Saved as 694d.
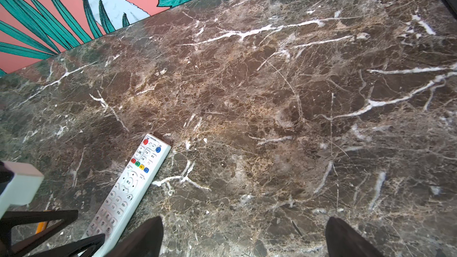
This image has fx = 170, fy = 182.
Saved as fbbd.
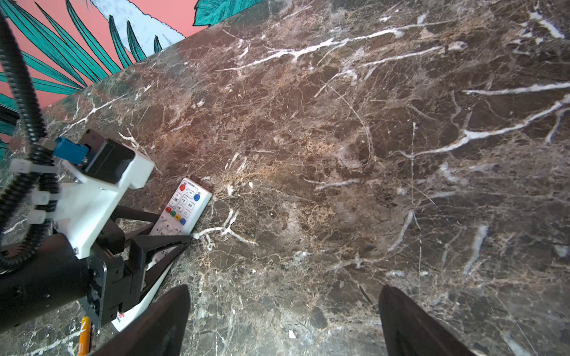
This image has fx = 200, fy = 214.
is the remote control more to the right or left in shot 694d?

left

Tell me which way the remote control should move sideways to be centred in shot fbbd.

right

